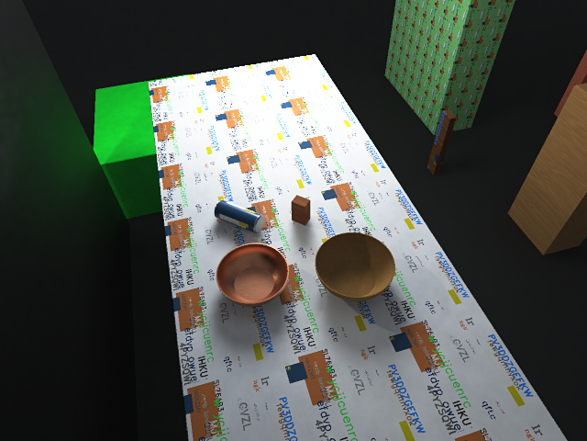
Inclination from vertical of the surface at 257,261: 54°
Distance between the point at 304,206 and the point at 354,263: 198 millimetres
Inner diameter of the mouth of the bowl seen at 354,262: 185 millimetres
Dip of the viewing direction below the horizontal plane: 49°
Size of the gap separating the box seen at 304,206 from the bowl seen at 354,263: 114 millimetres
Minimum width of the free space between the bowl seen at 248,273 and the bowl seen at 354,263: 63 millimetres
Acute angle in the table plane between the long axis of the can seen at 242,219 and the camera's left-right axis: 27°
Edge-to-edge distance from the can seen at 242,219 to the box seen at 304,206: 77 millimetres
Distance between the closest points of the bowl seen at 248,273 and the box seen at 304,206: 139 millimetres
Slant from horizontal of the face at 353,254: 45°
